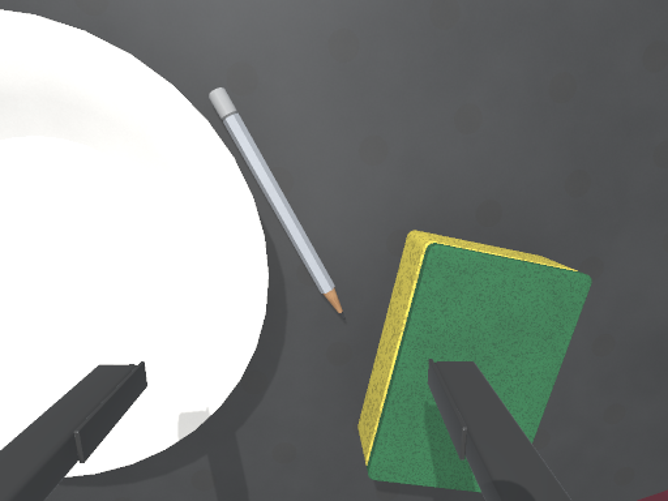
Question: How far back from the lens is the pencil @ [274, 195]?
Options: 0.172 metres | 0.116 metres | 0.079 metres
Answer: 0.172 metres

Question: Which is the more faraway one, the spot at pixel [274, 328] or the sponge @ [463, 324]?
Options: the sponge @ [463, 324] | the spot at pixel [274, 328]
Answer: the spot at pixel [274, 328]

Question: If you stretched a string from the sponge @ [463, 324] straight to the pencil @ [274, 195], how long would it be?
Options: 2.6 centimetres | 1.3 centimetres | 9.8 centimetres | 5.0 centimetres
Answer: 9.8 centimetres

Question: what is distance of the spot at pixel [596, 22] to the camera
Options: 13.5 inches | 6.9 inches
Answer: 6.9 inches

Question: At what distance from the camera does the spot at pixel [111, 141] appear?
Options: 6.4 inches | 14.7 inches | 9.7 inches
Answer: 6.4 inches

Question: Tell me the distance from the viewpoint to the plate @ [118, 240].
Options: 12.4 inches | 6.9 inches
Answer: 6.9 inches

